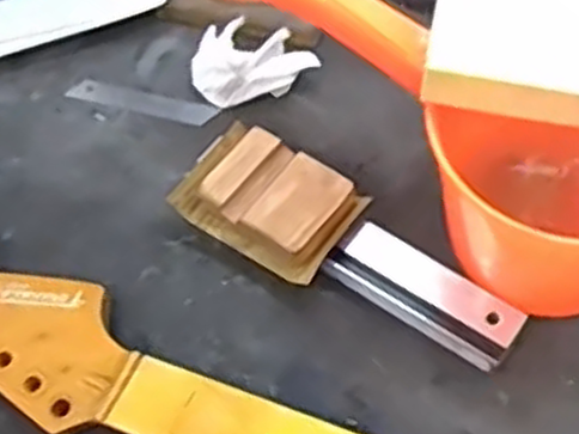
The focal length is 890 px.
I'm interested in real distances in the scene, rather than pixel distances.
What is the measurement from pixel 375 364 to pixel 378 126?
0.531 feet

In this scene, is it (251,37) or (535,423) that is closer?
(535,423)

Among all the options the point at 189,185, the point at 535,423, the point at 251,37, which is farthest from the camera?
the point at 251,37

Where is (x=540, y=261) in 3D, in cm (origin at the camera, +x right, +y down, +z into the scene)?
(14.5, 2.6, 50.4)

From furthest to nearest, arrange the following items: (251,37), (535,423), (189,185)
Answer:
(251,37), (189,185), (535,423)

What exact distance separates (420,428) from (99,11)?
374 mm

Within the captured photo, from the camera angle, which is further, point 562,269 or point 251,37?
point 251,37

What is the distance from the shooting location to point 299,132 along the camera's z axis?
0.619 metres

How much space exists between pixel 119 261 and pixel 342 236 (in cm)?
14.3

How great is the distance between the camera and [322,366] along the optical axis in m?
0.532

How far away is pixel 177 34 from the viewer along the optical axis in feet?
2.187

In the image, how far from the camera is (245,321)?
555 millimetres

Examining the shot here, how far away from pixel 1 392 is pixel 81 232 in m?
0.111

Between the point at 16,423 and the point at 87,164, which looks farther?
the point at 87,164

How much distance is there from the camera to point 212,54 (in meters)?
0.627

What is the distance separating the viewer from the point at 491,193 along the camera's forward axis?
21.44 inches

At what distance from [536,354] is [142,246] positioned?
25.3 centimetres

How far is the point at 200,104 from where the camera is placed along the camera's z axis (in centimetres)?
63.3

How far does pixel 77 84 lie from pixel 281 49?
14.7 cm

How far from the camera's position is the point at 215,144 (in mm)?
584

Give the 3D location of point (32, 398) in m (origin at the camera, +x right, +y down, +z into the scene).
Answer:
(-0.142, 0.103, 0.535)

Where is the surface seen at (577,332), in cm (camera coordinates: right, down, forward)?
(17.1, 7.0, 51.6)

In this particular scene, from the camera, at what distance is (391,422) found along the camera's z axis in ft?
1.691
